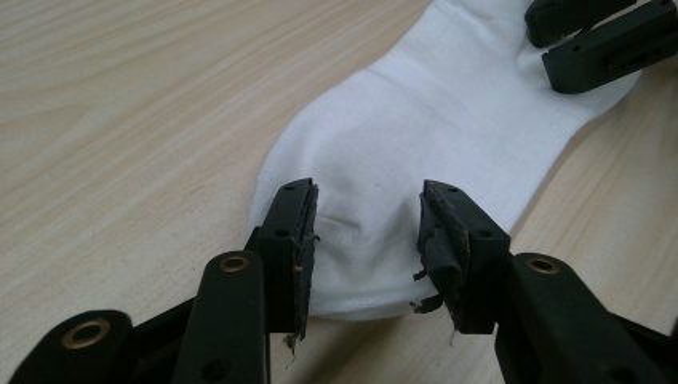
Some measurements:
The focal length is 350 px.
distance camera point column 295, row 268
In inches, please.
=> 2.8 inches.
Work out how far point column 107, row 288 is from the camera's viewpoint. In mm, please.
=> 100 millimeters.
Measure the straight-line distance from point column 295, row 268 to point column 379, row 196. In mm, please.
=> 42 millimeters.
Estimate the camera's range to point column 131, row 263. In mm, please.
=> 105 millimeters.
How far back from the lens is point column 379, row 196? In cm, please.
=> 10.4 centimeters.
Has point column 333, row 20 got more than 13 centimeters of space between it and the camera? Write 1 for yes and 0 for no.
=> 1
